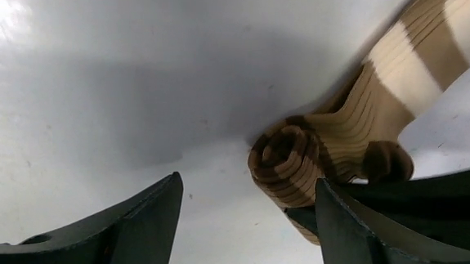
Quick one: lateral offset from the jaws to the sock?
A: left 11 centimetres B: right 11 centimetres
Answer: B
What is the depth gap between the gripper fingertips and the sock, along the approach direction only?
A: 22 centimetres B: 13 centimetres C: 38 centimetres D: 8 centimetres
Answer: D
